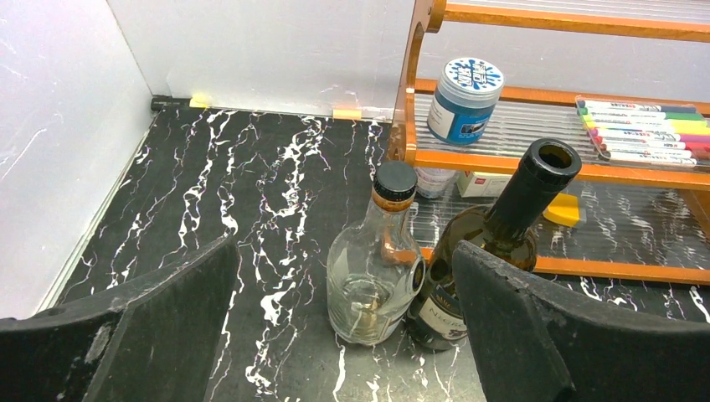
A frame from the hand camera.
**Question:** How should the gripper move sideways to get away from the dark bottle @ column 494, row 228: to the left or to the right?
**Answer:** left

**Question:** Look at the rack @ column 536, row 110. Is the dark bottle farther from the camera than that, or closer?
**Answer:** closer

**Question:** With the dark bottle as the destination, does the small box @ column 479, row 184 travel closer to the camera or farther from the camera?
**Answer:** closer

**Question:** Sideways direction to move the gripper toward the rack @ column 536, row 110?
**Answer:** right

